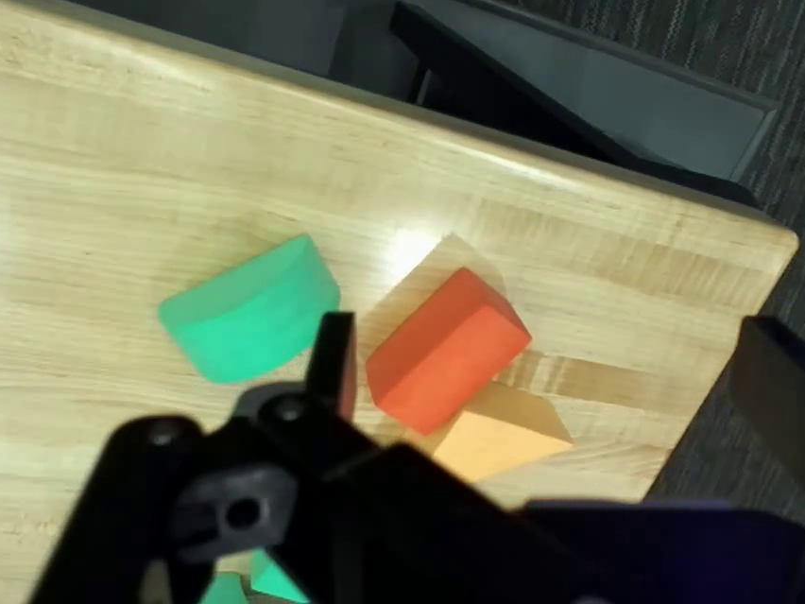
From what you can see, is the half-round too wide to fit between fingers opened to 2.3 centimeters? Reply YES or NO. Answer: YES
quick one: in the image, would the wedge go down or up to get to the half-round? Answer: Up
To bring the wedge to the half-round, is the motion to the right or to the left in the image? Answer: Left
